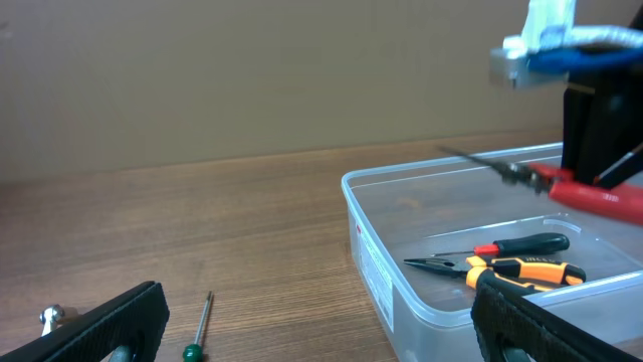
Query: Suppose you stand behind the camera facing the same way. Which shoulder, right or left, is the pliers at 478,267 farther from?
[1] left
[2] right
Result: 1
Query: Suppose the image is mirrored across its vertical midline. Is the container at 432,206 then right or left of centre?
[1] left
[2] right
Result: 1
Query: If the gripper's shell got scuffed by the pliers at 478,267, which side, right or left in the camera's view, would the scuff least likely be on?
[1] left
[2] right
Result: 1
